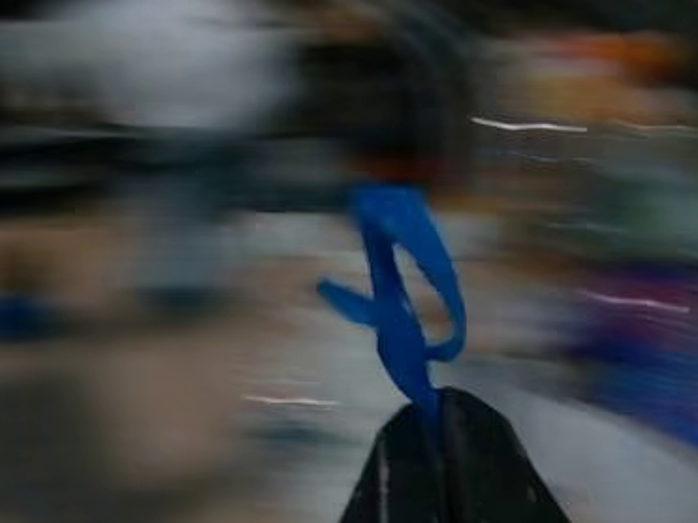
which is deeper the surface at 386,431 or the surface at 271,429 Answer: The surface at 271,429.
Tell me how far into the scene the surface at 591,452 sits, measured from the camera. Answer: 267 mm.
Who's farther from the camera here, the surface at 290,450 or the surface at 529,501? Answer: The surface at 290,450.
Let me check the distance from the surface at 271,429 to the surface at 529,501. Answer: 242 mm.
